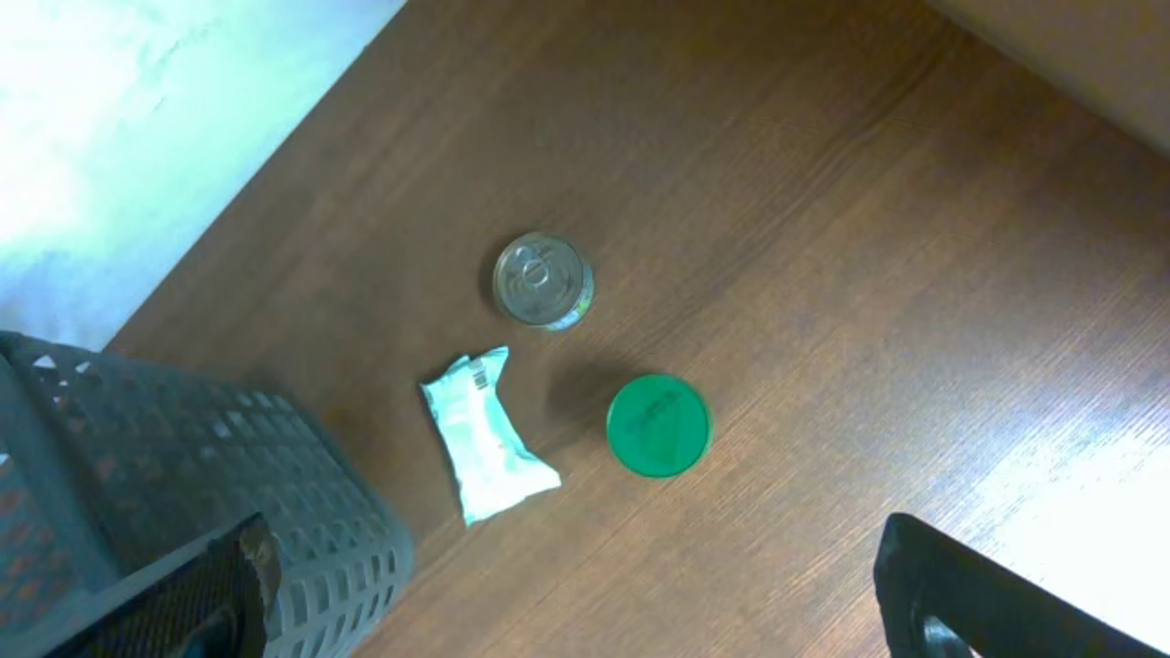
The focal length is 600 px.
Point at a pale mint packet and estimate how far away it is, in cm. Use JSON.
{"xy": [501, 474], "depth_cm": 45.2}
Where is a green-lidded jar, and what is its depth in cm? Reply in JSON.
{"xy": [660, 423], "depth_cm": 37.6}
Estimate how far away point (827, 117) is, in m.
0.46
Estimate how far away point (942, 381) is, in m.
0.41
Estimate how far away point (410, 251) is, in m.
0.54
